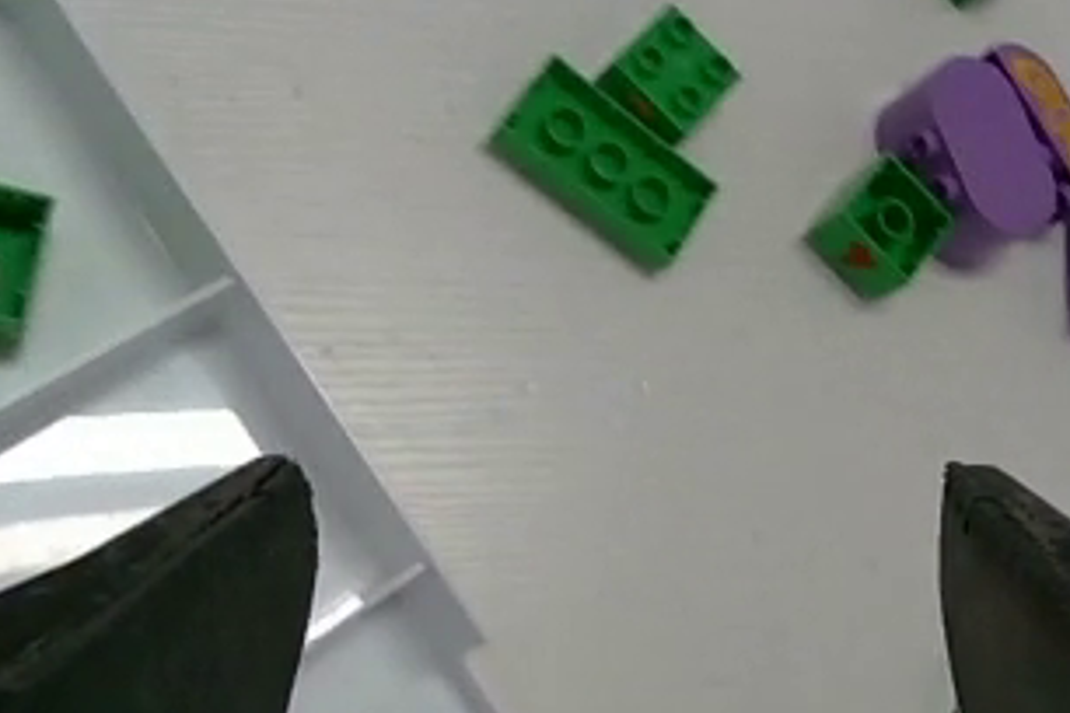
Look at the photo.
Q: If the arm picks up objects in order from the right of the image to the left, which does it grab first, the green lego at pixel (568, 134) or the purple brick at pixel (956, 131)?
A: The purple brick
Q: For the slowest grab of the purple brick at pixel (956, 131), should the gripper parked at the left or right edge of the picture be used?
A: Left
